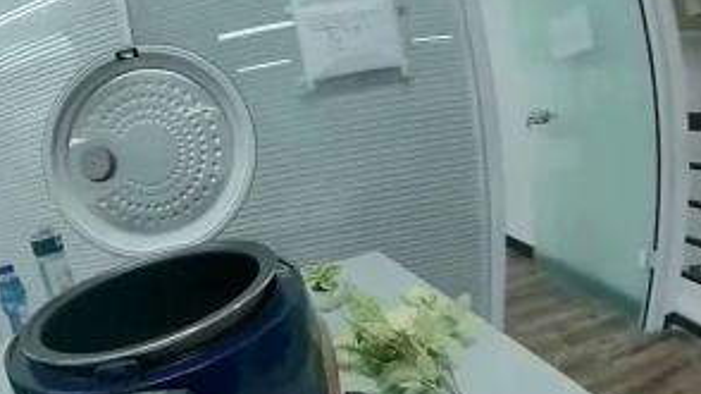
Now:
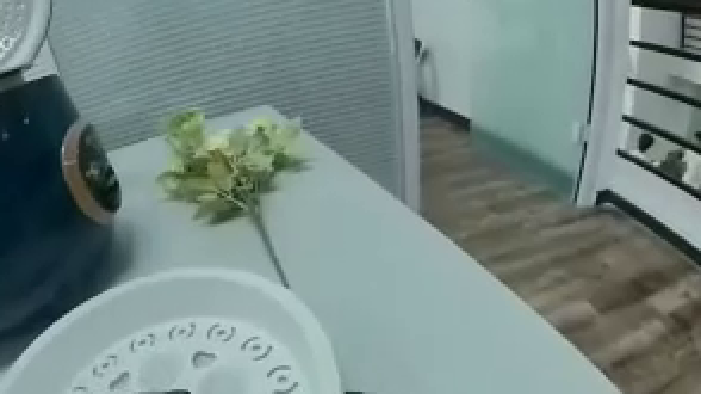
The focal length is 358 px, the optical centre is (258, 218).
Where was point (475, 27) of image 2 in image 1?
[539, 158]
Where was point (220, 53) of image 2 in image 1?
[325, 193]
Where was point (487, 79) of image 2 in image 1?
[552, 209]
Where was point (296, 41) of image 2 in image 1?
[397, 185]
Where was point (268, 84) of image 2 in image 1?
[377, 228]
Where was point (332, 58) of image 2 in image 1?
[429, 202]
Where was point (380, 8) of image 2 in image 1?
[473, 155]
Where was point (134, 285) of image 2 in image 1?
out of view
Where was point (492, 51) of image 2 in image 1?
[555, 180]
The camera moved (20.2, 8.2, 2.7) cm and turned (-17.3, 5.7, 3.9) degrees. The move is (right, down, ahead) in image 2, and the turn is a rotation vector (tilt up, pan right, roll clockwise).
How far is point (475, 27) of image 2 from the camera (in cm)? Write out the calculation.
In image 1: (539, 158)
Lens distortion: too large to triangulate
Estimated depth ≈ 181.0 cm
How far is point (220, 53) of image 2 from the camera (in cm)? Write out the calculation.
In image 1: (325, 193)
Lens distortion: too large to triangulate
Estimated depth ≈ 105.2 cm
